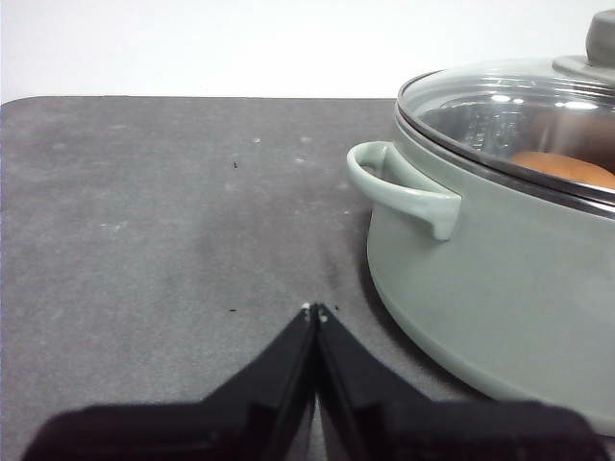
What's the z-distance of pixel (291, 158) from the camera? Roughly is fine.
530 millimeters
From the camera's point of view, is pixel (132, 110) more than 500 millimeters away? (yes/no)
yes
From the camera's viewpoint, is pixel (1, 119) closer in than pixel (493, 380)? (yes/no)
no
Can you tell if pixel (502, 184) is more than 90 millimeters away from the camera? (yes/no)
yes
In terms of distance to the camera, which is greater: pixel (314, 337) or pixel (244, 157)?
pixel (244, 157)
